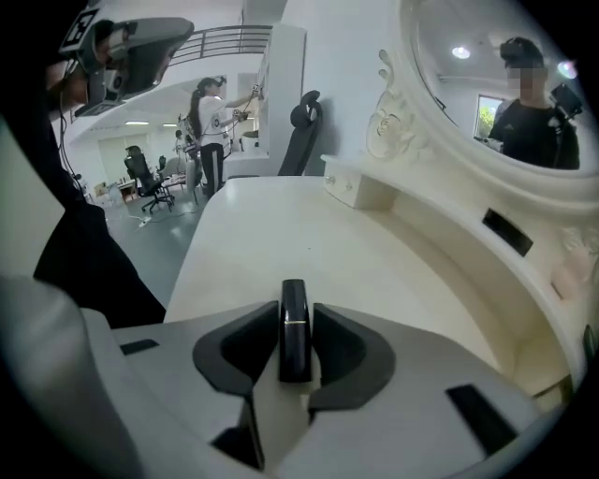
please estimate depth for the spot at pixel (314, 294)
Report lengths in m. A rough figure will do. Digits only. 0.13
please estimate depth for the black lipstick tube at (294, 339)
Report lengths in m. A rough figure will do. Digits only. 0.09
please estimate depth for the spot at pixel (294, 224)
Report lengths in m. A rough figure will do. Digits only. 0.22
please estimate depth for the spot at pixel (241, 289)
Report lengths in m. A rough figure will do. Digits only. 0.12
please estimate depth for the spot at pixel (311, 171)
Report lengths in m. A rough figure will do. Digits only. 0.86
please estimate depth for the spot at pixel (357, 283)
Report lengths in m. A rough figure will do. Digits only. 0.14
